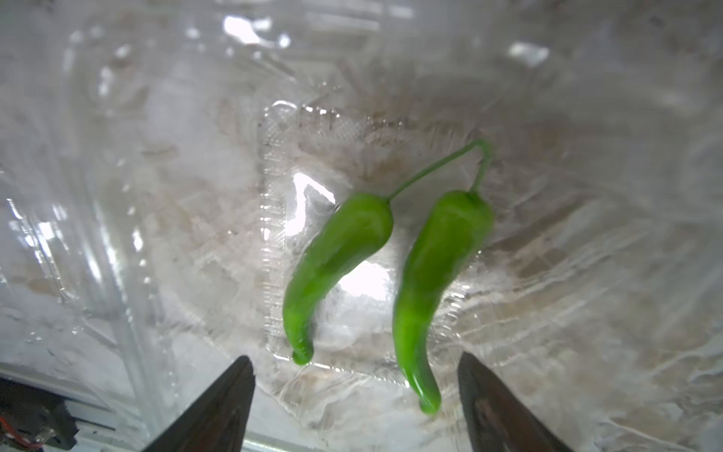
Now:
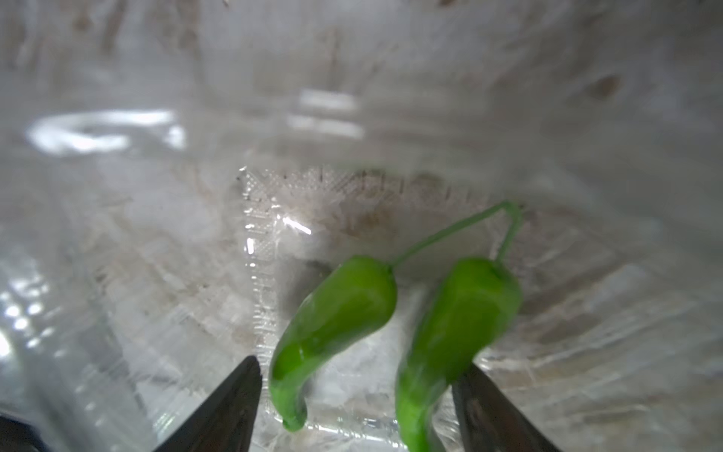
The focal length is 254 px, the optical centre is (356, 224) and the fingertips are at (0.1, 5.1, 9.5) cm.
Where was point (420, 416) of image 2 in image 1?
[416, 326]
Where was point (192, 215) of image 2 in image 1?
[230, 163]
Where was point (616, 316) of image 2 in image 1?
[580, 250]
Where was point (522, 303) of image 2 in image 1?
[504, 240]
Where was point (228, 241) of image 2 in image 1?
[259, 188]
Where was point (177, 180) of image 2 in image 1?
[219, 132]
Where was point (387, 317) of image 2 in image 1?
[385, 240]
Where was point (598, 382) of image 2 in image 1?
[566, 310]
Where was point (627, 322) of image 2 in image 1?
[589, 254]
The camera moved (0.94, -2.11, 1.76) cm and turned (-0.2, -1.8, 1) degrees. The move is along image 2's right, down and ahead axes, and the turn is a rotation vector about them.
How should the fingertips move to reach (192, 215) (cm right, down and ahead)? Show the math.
Match in image 1: (230, 163)
Lens distortion: small, but non-square pixels can throw off triangulation
Depth by eye ≈ 9.7 cm
Right of the camera = (x - centre x) · depth / focal length = (192 - 356) · 9.7 / 254 = -6.3 cm
Down from the camera = (y - centre y) · depth / focal length = (215 - 224) · 9.7 / 254 = -0.3 cm
From the fingertips = (right, down, depth) - fingertips = (-6.3, -0.3, 9.7) - (0.1, 5.1, 9.5) = (-6.4, -5.4, 0.2) cm
Would closing now pinch that exact spot? no
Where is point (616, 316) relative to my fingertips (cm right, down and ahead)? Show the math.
Match in image 1: (580, 250)
Lens distortion: small
Without the rotation = (580, 250) rotated by (0.2, 1.8, -1) degrees = (595, 246)
Shift in y = 246 - 316 = -70 px
Pixels from centre = 246 - 224 = 22 px
Depth = (focal length · move down - pixels from centre · move ahead) / shift = (254 · (-2.11) - 22 · 1.76) / (-70) = (-535.94 - 38.72) / (-70) = -574.66 / (-70) = 8.2 cm
Right of the camera ≈ 8.5 cm
Down from the camera ≈ 2.8 cm
From the fingertips = (right, down, depth) - fingertips = (8.5, 2.8, 8.2) - (0.1, 5.1, 9.5) = (8.4, -2.3, -1.3) cm
Would closing now pinch that exact spot? no
